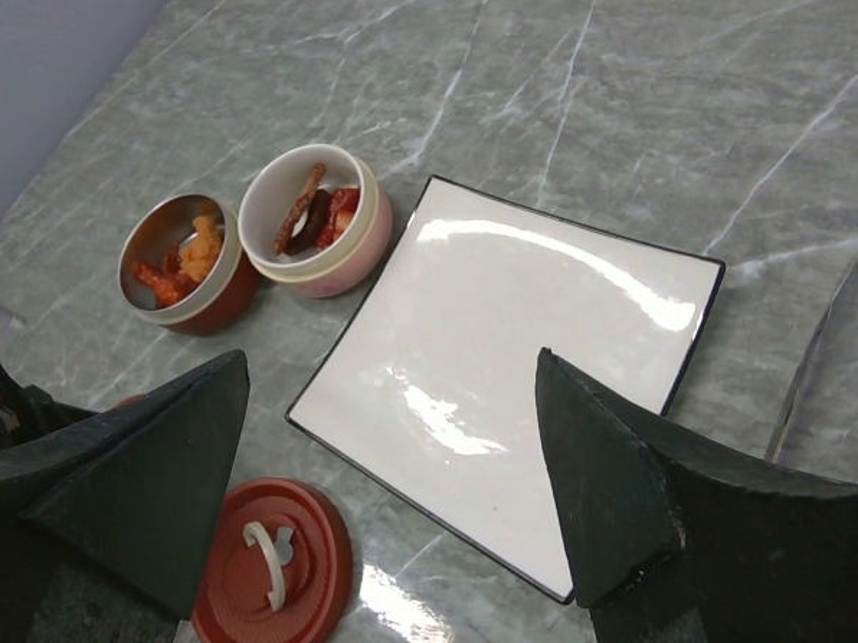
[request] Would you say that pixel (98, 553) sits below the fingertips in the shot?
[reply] yes
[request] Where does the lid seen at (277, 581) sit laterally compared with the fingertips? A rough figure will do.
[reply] 7 cm to the left
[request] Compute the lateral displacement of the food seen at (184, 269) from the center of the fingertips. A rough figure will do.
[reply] 18 cm to the left
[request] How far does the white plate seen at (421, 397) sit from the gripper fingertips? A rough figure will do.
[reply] approx. 24 cm
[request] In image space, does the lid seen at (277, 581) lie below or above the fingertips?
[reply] below
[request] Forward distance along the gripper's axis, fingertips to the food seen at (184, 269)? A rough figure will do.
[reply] approx. 23 cm
